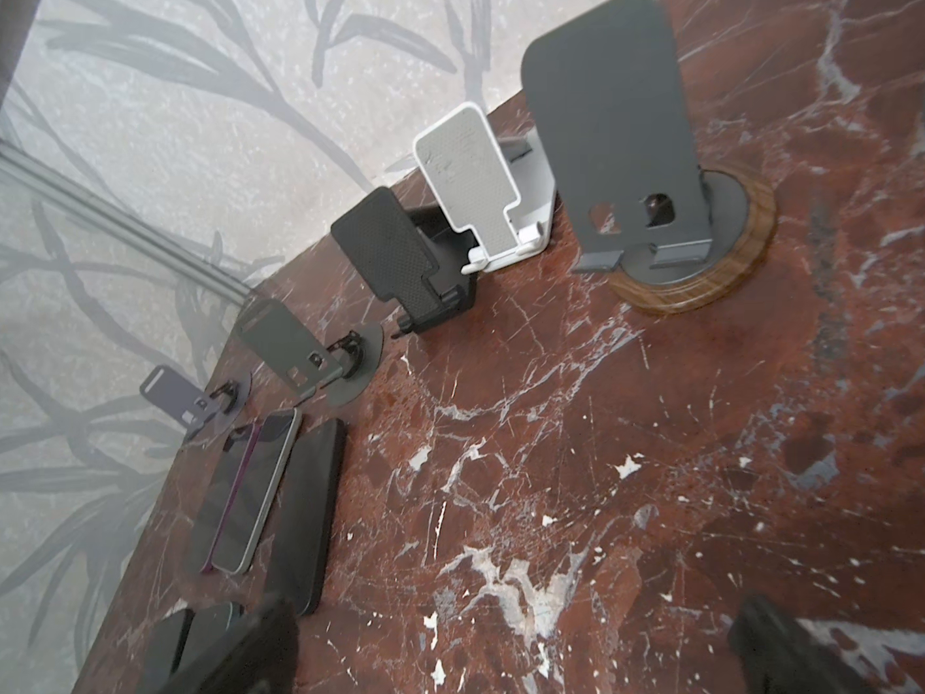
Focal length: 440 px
Please report the left/right offset of the grey phone stand at column 314, row 367 from the gripper. Left 6.5 inches
What forward distance along the gripper's axis separates the fingertips from the grey phone stand at column 314, row 367? About 11.0 inches
